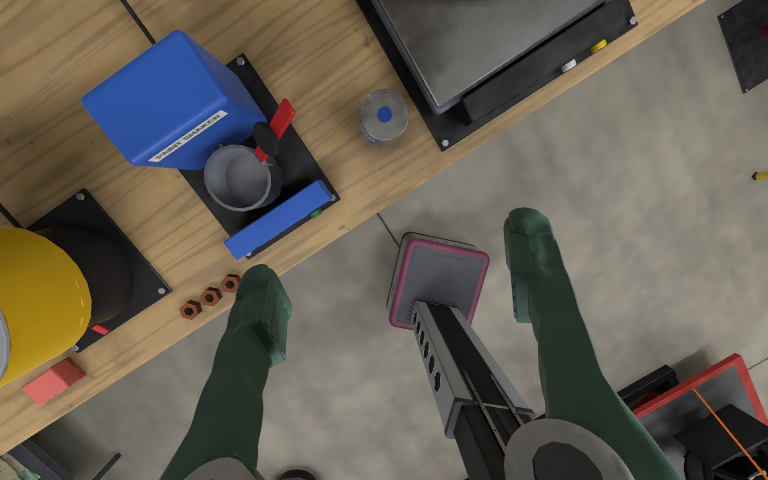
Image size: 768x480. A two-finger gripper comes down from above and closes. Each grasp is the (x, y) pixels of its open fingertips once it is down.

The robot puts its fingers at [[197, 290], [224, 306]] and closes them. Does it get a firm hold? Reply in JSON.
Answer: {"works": true}

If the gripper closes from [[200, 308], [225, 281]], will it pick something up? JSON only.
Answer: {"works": false, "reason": "blocked"}

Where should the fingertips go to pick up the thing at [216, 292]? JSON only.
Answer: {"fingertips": [[203, 284], [223, 306]]}

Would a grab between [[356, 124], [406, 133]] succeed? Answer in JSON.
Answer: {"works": true}

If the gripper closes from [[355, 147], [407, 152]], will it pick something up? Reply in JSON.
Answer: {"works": false, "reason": "slips"}

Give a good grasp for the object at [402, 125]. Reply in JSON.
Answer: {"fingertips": [[357, 111], [409, 127]]}

